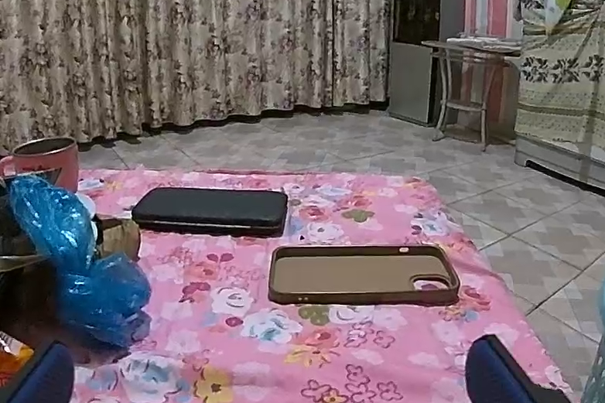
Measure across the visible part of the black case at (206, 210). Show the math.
Actual span ≈ 15.6 cm
Endpoints: (133, 208), (286, 214)
Span in the image = √((286 - 133)² + (214 - 208)²) = 153 px
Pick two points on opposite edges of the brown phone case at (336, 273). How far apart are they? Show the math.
Actual span ≈ 15.6 cm
Endpoints: (270, 273), (456, 275)
Span in the image = √((456 - 270)² + (275 - 273)²) = 186 px
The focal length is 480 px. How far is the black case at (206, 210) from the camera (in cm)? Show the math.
Distance = focal length × actual span / span in the image = 480 × 15.6 / 153 = 48.9 cm
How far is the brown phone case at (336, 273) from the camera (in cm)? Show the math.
Distance = focal length × actual span / span in the image = 480 × 15.6 / 186 = 40.3 cm
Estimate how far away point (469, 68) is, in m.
2.544
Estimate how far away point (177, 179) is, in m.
0.589
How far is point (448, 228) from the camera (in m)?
0.454
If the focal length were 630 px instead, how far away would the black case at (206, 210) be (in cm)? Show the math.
Distance = focal length × actual span / span in the image = 630 × 15.6 / 153 = 64.2 cm
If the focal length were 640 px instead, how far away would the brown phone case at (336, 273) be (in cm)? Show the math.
Distance = focal length × actual span / span in the image = 640 × 15.6 / 186 = 53.7 cm
